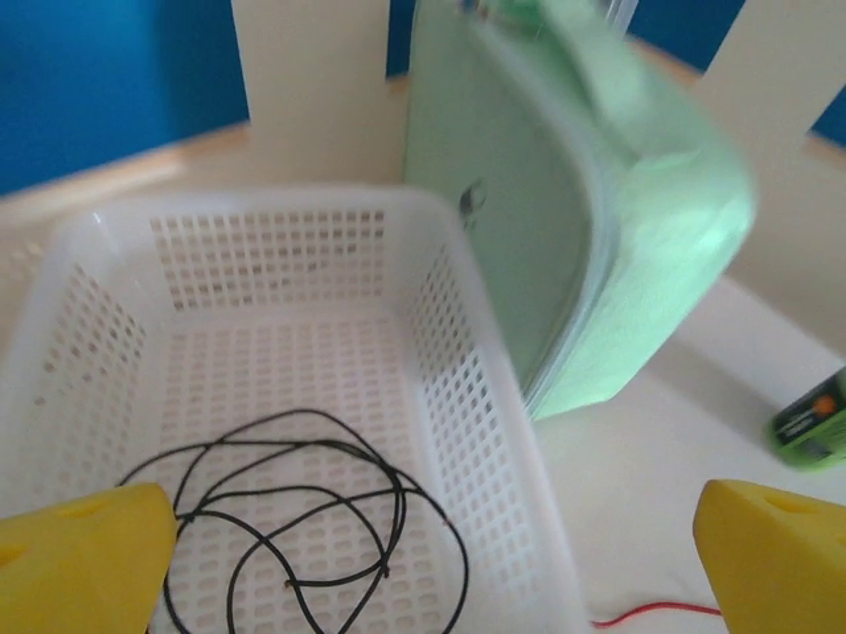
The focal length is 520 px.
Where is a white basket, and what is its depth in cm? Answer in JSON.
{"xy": [183, 317], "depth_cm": 40.3}
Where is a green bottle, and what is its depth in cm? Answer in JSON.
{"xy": [807, 435], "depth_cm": 37.7}
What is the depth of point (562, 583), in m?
0.233
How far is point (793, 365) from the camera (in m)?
0.463
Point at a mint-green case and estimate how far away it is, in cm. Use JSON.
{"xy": [603, 201], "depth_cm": 22.2}
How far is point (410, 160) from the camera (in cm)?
44.8
